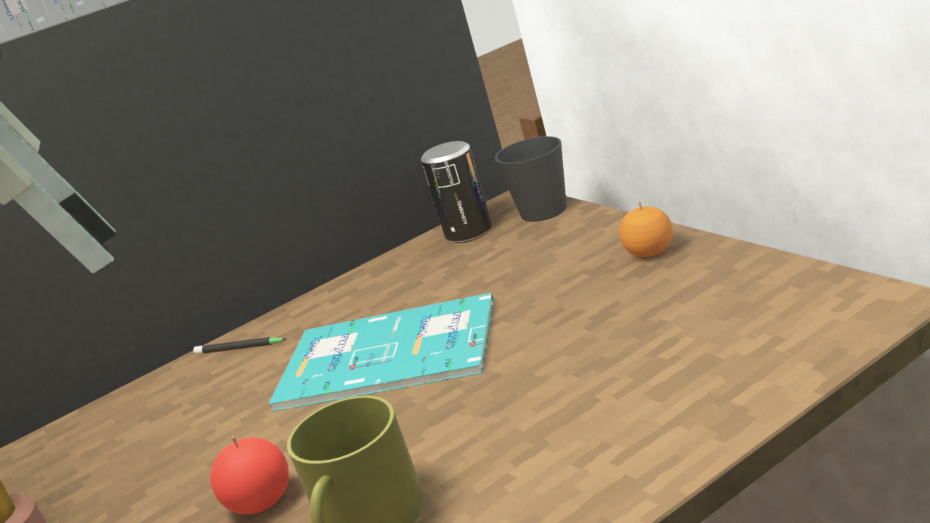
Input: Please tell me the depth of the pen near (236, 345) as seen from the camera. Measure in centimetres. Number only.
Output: 119.4
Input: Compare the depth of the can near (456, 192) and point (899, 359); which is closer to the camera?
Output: point (899, 359)
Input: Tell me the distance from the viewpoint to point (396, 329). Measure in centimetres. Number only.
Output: 110.7
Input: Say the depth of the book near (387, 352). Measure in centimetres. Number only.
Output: 106.3
